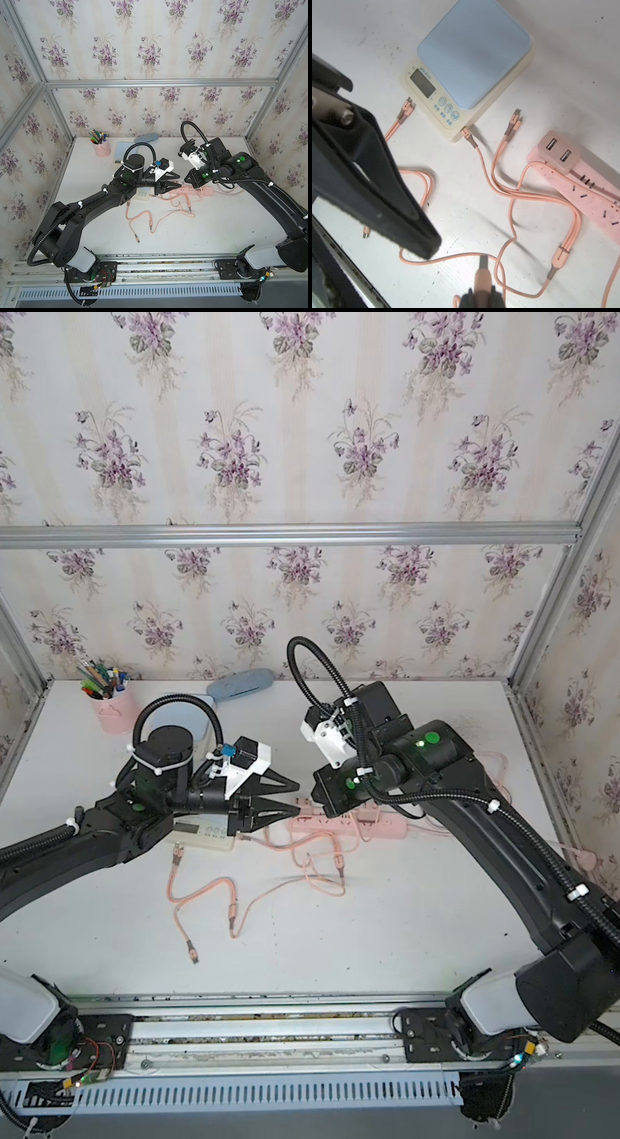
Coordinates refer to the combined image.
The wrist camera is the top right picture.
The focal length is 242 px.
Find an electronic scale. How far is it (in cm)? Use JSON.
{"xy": [469, 66], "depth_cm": 32.7}
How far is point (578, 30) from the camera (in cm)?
32.4
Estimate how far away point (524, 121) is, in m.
0.33
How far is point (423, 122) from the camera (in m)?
0.38
